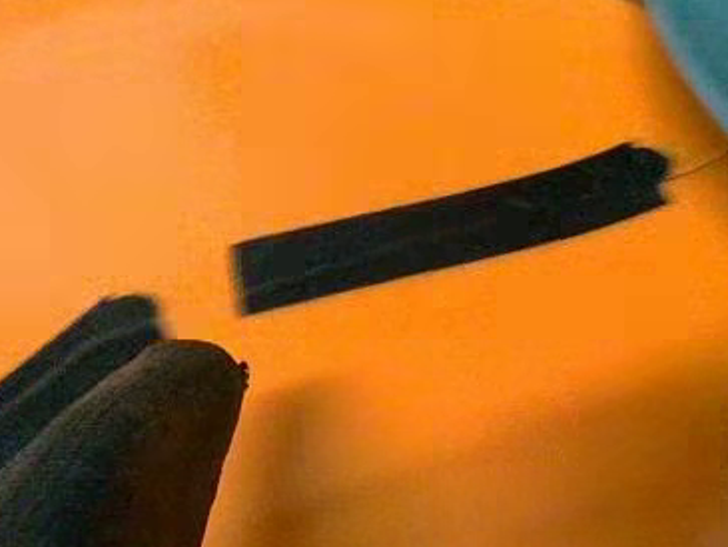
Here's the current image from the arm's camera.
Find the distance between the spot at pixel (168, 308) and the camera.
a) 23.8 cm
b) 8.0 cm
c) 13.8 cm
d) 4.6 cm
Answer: c
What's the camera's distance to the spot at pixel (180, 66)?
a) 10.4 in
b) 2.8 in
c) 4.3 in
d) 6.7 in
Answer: d
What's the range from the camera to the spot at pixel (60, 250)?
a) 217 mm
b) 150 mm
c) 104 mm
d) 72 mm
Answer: b
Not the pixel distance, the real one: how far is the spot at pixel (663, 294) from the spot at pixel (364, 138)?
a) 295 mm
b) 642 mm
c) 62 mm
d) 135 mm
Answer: c
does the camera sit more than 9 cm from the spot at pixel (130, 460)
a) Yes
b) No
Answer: b
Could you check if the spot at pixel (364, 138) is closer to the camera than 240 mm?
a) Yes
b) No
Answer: a
